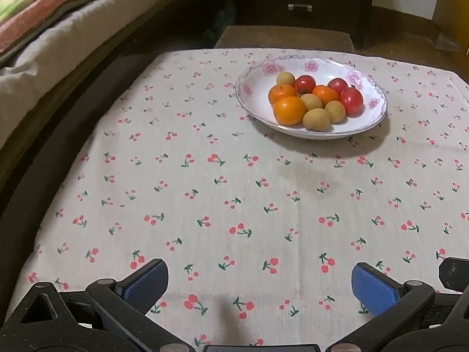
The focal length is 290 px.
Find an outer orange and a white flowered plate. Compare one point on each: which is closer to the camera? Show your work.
Outer orange: at (289, 110), depth ~ 30.6 cm
White flowered plate: at (255, 81), depth ~ 36.3 cm
Depths: 30.6 < 36.3
Answer: outer orange
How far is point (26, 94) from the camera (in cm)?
20.9
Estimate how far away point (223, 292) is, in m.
0.218
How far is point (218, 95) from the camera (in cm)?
38.0
